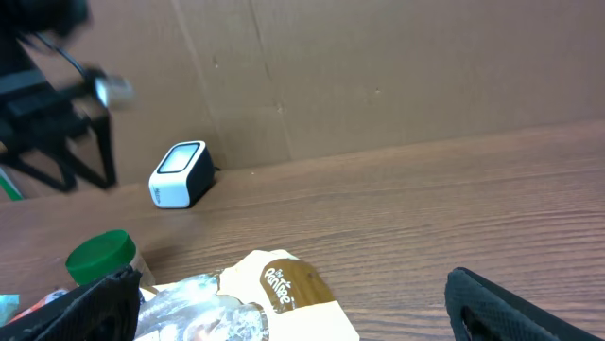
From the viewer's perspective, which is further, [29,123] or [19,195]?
[19,195]

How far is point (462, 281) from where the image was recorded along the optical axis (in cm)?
8.6

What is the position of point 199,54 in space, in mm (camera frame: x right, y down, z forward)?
(-193, -222, 592)

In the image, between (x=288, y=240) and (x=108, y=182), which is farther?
(x=288, y=240)

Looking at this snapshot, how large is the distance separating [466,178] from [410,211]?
0.370 feet

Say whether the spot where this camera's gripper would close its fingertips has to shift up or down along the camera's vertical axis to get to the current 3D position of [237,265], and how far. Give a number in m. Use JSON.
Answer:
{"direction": "down", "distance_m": 0.072}

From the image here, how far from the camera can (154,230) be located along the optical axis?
20.48 inches

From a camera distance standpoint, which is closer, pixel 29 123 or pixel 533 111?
pixel 29 123

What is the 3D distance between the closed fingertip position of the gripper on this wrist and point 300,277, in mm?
227

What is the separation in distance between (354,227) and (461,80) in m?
0.335

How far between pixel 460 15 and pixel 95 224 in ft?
2.465

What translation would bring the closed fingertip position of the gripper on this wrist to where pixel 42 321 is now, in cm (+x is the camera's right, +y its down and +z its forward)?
(-5.2, -0.4, -3.3)

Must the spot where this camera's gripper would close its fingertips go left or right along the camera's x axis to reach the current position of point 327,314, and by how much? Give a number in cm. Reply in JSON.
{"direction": "right", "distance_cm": 2.5}

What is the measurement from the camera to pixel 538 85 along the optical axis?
511 millimetres

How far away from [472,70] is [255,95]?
392mm

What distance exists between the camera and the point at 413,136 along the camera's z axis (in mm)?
589

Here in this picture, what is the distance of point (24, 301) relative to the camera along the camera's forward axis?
42.6 centimetres

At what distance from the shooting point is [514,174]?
429 millimetres

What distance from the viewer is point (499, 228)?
13.62 inches

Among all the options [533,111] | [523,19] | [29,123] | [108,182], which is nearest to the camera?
[29,123]

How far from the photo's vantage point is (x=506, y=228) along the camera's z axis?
34.4 cm

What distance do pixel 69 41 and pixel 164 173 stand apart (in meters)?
0.355

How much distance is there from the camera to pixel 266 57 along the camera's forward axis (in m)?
0.572

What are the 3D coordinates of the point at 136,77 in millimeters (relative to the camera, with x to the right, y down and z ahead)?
(-342, -192, 638)

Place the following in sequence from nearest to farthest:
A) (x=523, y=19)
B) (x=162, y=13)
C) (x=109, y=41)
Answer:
(x=523, y=19), (x=162, y=13), (x=109, y=41)

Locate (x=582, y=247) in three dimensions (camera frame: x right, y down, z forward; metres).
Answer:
(0.277, 0.077, 0.298)

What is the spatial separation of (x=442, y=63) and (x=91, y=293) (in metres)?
0.577
